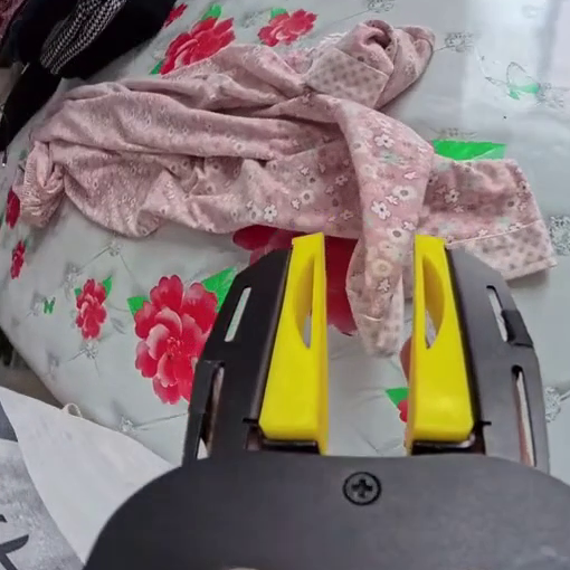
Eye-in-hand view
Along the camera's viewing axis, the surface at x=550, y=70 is 17.9 centimeters out.
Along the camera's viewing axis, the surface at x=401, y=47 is 20.3 centimeters out.
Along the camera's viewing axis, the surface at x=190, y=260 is 31.6 centimeters out.
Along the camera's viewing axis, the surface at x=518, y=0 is 19.1 centimeters out.
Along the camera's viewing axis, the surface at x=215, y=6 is 38.9 centimeters out.
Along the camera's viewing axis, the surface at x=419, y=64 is 22.5 centimeters out.
